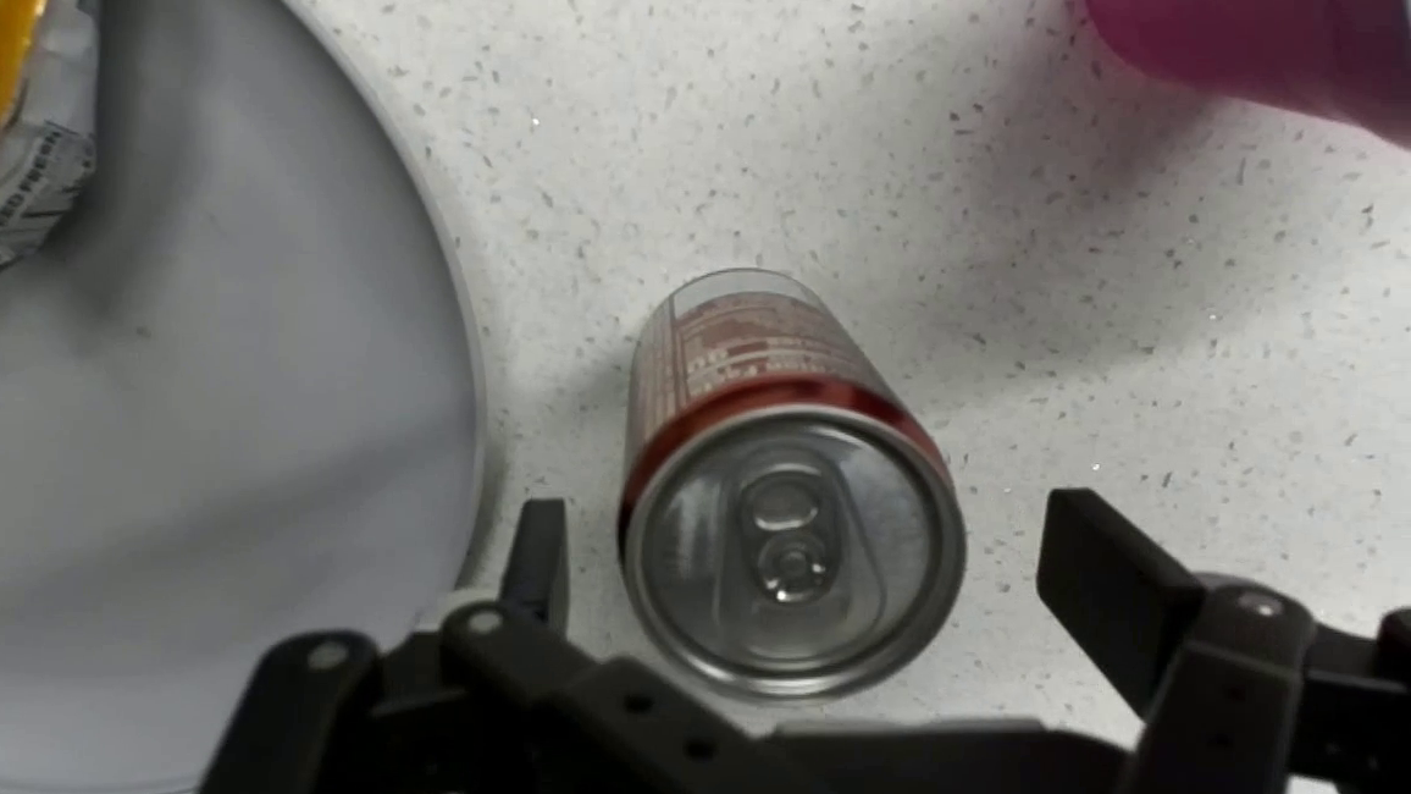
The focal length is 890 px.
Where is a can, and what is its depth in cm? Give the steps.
Pixel: (790, 511)
Edge pixels: (625, 471), (955, 501)
Apparent size = sqrt((955 - 625)^2 + (501 - 471)^2) = 331 px
Actual size ≈ 5.2 cm
Distance = focal length * actual size / apparent size = 890 * 5.2 / 331 = 14.0 cm
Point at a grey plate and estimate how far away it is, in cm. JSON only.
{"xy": [166, 435], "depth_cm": 24.4}
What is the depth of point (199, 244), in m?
0.225
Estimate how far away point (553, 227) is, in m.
0.225
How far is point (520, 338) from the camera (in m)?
0.236
